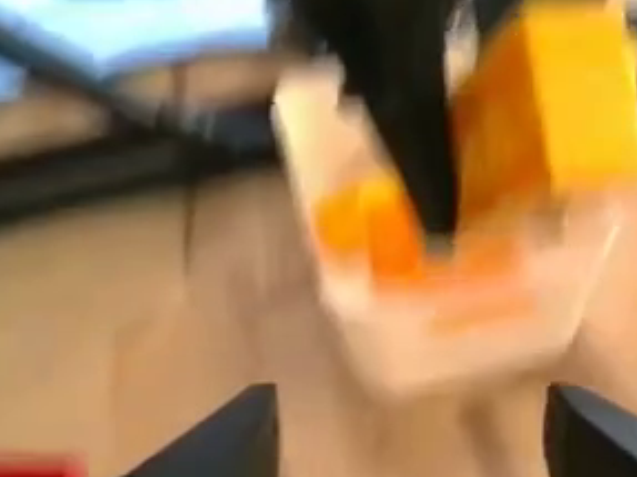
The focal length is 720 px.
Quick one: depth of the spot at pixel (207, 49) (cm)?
63.1 cm
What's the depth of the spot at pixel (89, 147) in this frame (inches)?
20.7 in
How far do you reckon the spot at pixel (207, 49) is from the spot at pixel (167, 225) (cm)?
21.0 cm
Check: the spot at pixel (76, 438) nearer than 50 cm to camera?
yes
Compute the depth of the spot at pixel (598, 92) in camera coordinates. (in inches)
4.0 in
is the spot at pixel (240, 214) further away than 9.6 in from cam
yes
